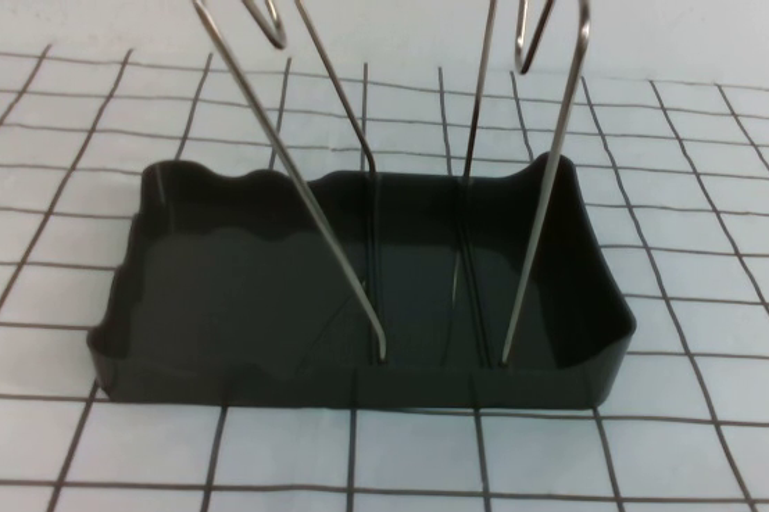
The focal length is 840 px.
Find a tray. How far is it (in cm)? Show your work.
Pixel: (236, 297)
Opposite edges: (113, 282), (615, 282)
Size in pixels = 615 - 113 = 502 px
True size ≈ 21.8 cm
Distance = focal length × true size / size in pixels = 840 × 21.8 / 502 = 36.5 cm
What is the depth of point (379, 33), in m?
0.55
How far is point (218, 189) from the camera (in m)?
0.43
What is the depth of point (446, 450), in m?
0.33
